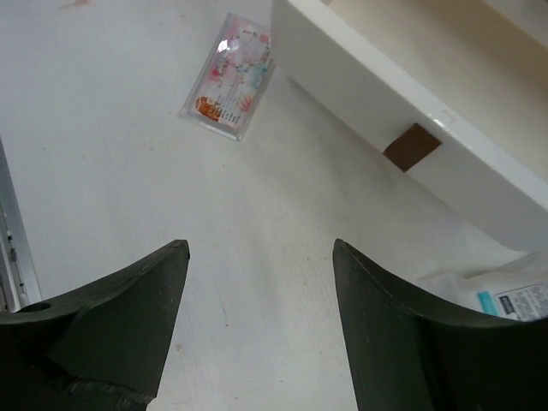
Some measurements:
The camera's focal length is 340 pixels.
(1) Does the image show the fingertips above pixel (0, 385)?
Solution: yes
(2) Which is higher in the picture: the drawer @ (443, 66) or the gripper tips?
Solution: the drawer @ (443, 66)
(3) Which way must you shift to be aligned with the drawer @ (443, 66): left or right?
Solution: right
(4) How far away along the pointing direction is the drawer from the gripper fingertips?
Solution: 17.4 cm
